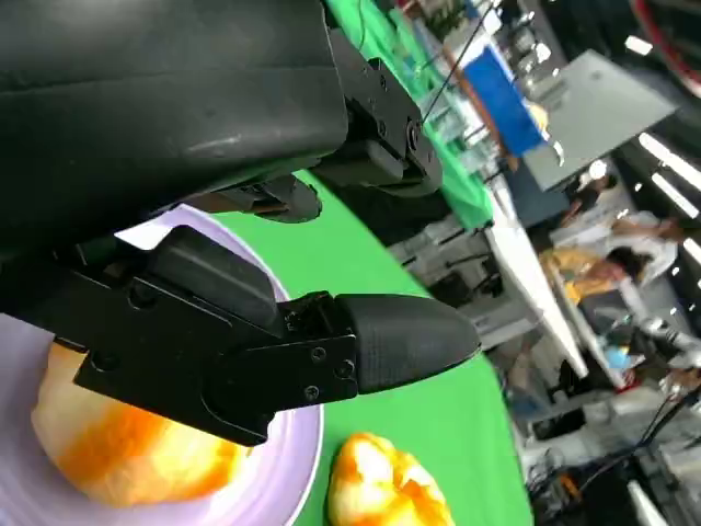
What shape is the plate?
Round

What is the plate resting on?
The plate is on the green table surface.

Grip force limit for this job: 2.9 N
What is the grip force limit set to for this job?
2.9 N

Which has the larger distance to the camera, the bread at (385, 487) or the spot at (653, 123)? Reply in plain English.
The farther one is the spot at (653, 123).

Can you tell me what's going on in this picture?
A black robotic hand hovers over a green-covered table with a pale purple plate and bread-like items, with people and equipment in a cluttered room behind.

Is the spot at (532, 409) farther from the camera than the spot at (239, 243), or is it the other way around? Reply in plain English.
The spot at (532, 409) is further away.

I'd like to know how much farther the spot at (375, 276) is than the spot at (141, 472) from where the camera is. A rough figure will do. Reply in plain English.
About 36 cm.

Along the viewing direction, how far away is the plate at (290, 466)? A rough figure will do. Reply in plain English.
It's roughly 25 cm from the lens.

